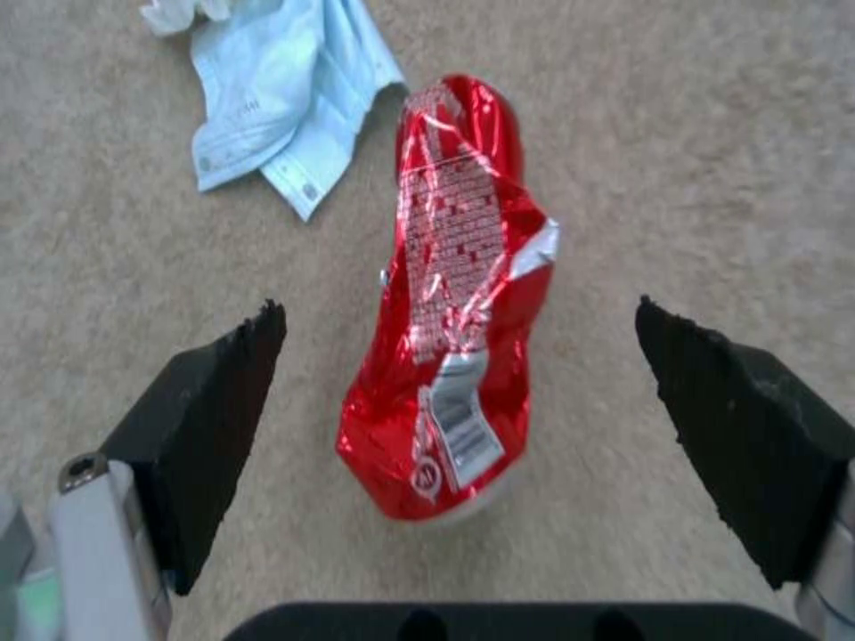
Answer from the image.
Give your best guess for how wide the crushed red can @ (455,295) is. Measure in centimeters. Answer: Looks like 5.0 cm.
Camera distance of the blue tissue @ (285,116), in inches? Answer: The blue tissue @ (285,116) sits about 8.3 in away.
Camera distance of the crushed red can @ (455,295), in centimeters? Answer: The camera is 13.5 cm from the crushed red can @ (455,295).
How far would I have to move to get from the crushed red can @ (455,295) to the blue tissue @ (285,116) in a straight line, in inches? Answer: Best guess: 5.1 in.
